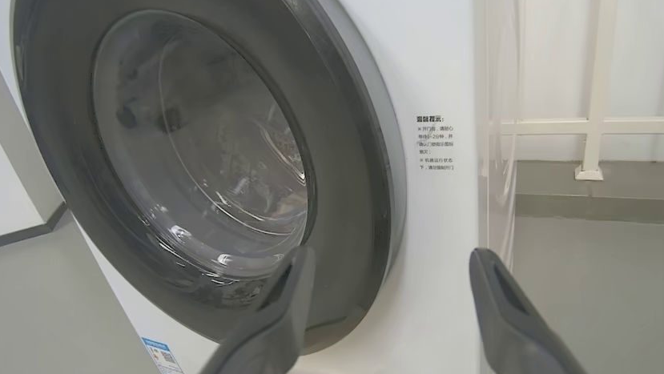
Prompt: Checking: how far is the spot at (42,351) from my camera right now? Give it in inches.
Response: 35.7 in.

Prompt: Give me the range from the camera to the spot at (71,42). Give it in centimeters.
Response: 41.3 cm.

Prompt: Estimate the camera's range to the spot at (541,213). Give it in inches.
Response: 37.7 in.

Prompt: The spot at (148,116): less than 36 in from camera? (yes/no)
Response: Yes.

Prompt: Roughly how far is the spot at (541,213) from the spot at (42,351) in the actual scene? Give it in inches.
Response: 47.7 in.

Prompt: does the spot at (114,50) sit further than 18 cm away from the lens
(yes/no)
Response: Yes.

